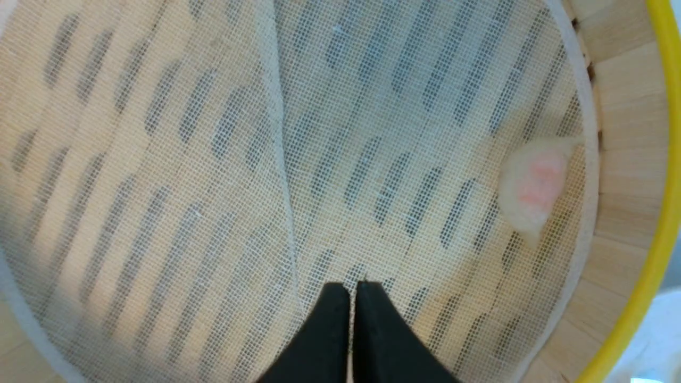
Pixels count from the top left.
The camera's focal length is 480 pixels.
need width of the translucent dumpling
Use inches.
0.9
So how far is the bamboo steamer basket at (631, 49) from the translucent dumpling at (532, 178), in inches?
2.1
